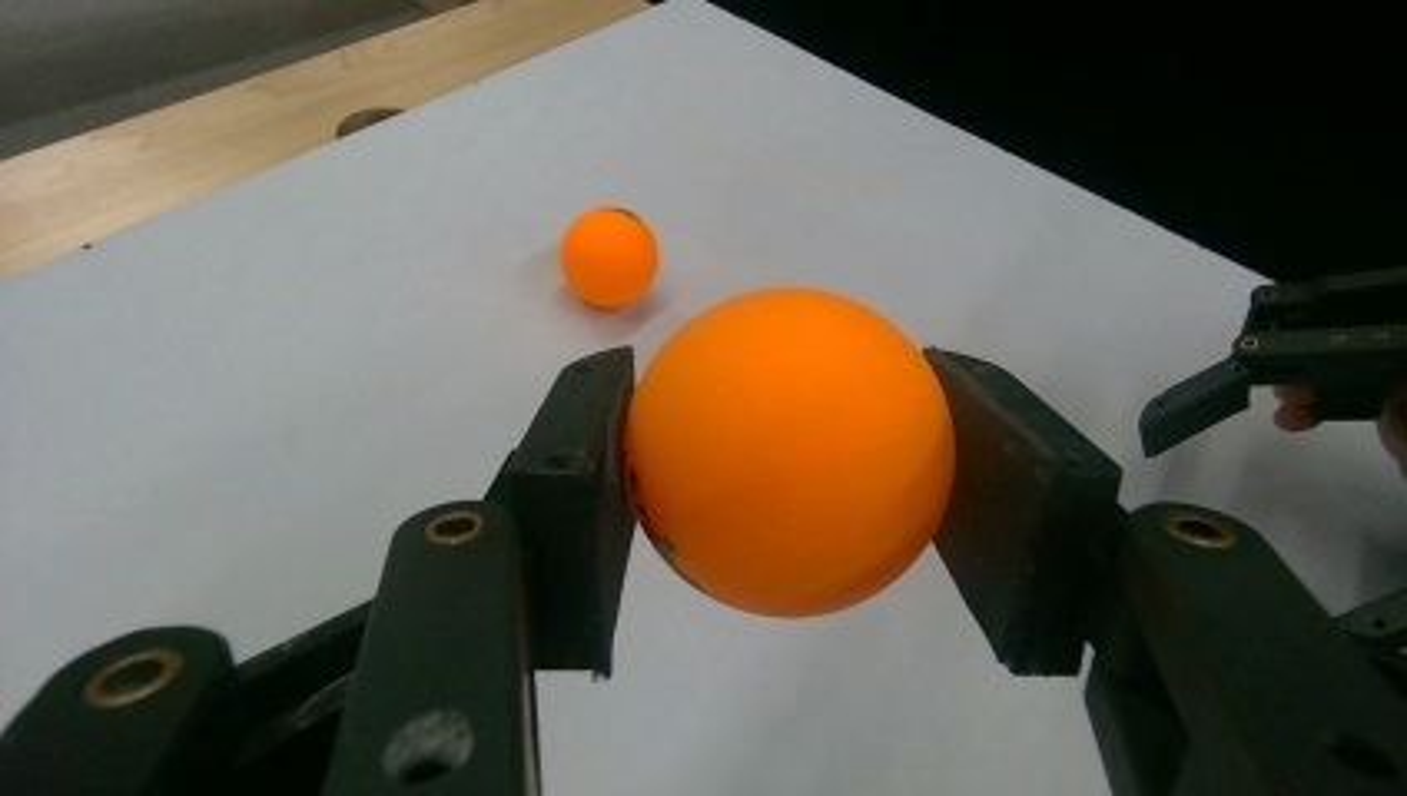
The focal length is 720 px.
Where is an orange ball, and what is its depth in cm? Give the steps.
Position in the image: (608, 240)
Edges: (610, 207), (610, 306)
Size in pixels = 306 - 207 = 99 px
Actual size ≈ 3.9 cm
Depth = focal length * actual size / size in pixels = 720 * 3.9 / 99 = 28.4 cm
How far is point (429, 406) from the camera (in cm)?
26.2
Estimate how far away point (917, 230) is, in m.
0.380
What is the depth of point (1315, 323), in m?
0.253
